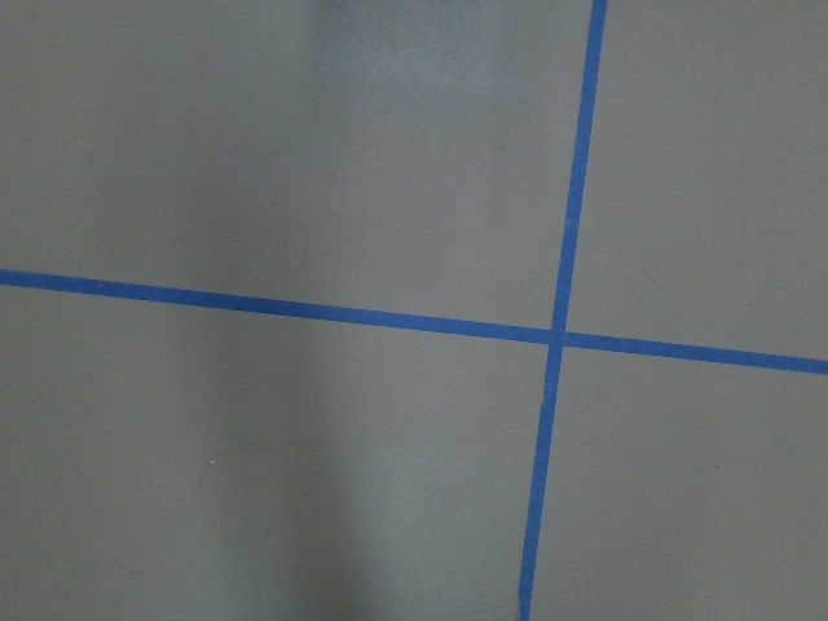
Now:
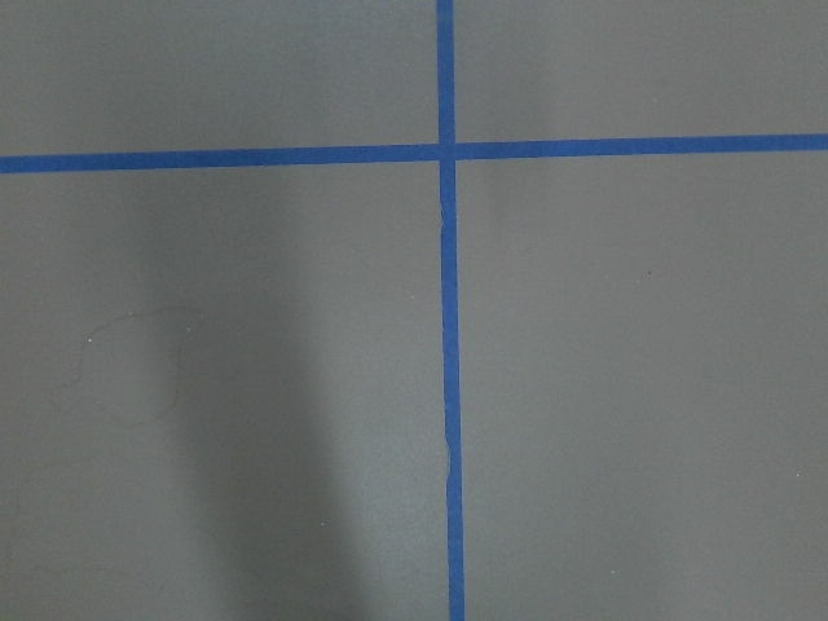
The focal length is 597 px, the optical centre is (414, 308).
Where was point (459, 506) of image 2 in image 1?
out of view
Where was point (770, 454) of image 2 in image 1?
out of view
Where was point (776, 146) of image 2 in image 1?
out of view
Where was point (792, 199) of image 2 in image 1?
out of view
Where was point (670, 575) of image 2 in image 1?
out of view
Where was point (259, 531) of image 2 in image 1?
out of view
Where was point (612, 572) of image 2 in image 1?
out of view
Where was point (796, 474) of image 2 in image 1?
out of view
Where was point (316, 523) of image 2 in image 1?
out of view
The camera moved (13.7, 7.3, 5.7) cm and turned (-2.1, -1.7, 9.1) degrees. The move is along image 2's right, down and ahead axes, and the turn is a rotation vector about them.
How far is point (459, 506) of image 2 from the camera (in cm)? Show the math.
Match in image 1: out of view, so can't triangulate
Depth by eye ≈ 36.9 cm
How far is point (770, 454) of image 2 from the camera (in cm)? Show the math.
Match in image 1: out of view, so can't triangulate
Depth by eye ≈ 37.5 cm
